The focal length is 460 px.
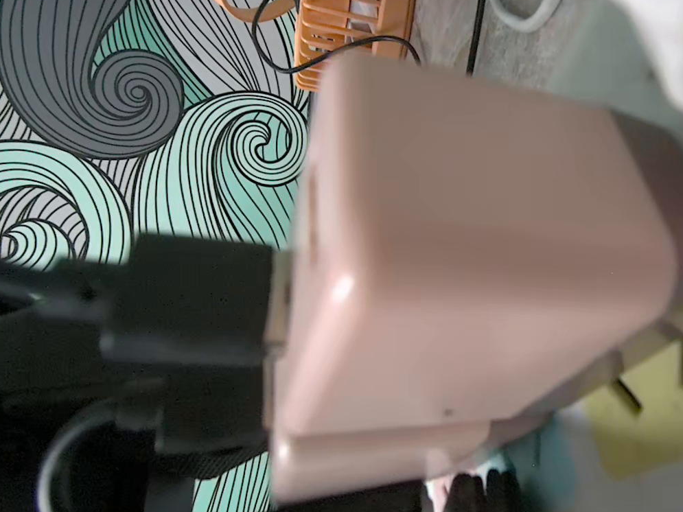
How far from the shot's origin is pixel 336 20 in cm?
31.7

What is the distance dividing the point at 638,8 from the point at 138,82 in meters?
0.69

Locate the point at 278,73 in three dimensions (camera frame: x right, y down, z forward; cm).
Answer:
(-7.8, -23.6, 67.6)

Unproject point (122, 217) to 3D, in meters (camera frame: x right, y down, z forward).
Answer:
(-0.246, -0.045, 0.652)

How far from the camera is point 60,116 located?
640 mm

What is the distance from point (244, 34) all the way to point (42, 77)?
22.3 centimetres

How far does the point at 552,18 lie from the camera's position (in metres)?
0.14

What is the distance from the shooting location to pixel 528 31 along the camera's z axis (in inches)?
6.18

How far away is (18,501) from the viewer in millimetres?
123

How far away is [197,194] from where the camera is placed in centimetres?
66.4

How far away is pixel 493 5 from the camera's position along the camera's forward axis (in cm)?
18.0

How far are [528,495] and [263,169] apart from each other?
0.61 meters

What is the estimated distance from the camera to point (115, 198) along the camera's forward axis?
2.135 feet

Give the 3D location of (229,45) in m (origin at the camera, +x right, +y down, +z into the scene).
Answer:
(-0.137, -0.261, 0.666)

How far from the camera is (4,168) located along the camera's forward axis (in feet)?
2.08
